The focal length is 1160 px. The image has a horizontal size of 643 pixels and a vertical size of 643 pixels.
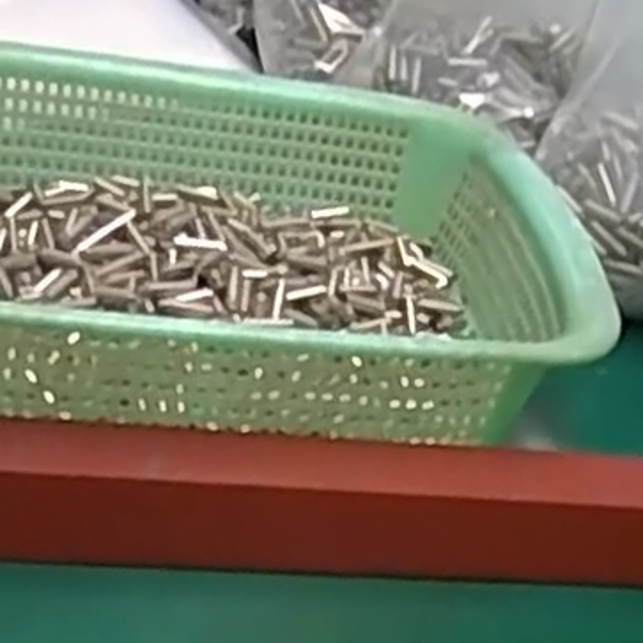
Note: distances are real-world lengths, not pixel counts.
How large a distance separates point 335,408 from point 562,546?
0.09m

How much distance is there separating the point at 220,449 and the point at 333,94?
0.23m

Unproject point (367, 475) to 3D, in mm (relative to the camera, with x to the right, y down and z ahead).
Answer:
(15, 49, 380)

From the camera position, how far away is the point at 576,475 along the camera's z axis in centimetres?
39.6

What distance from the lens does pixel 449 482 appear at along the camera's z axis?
0.38 m

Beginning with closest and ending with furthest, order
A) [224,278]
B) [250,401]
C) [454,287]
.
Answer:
[250,401] < [224,278] < [454,287]

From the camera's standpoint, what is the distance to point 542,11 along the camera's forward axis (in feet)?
1.93

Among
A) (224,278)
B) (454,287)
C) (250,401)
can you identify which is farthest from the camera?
(454,287)

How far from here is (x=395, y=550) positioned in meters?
0.39

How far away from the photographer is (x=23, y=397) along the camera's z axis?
383 millimetres

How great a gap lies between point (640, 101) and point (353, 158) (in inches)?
5.61

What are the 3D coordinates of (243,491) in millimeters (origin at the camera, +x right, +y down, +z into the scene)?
(-24, 53, 370)

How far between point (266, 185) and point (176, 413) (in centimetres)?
19.6

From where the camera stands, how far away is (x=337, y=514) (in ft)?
1.25

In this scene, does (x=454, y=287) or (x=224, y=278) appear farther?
(x=454, y=287)

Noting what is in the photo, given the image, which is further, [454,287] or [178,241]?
[454,287]

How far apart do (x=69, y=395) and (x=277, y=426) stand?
6.9 centimetres

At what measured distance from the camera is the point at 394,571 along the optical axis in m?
0.40

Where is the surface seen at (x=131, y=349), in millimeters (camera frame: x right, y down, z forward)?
(-61, 9, 381)

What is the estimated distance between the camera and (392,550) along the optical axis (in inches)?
15.41

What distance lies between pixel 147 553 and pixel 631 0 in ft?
1.06

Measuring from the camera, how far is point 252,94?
54.1 cm

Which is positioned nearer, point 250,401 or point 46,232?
point 250,401
